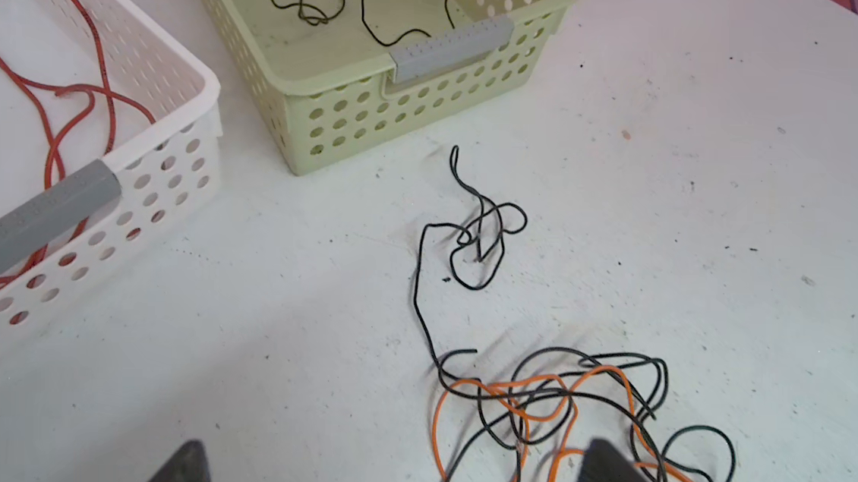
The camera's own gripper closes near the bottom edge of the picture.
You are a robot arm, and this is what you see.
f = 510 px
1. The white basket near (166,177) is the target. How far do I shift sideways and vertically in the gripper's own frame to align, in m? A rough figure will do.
left: 0.11 m / down: 0.03 m
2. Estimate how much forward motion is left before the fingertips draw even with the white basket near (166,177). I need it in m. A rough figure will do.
approximately 0.17 m
